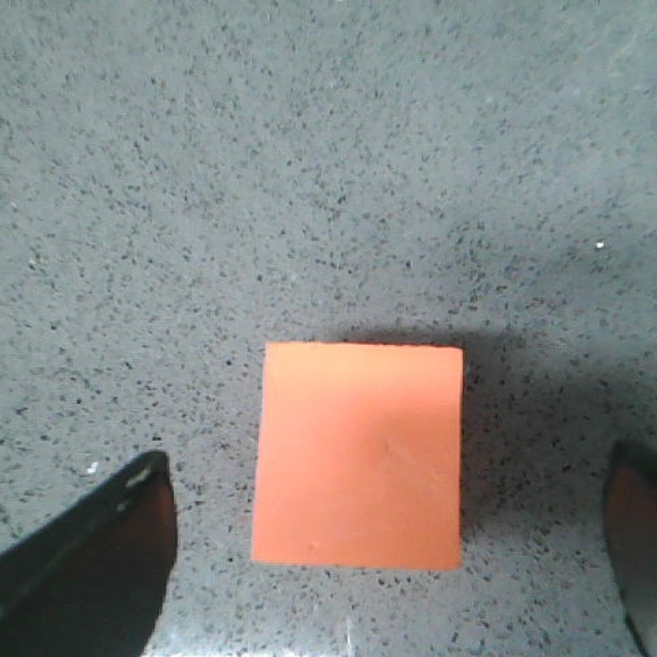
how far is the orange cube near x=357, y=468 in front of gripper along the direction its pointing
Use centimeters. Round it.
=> Looks like 7 centimeters.
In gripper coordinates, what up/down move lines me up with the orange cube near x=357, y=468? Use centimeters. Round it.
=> Go 4 centimeters down.
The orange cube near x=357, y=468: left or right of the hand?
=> My answer: left.
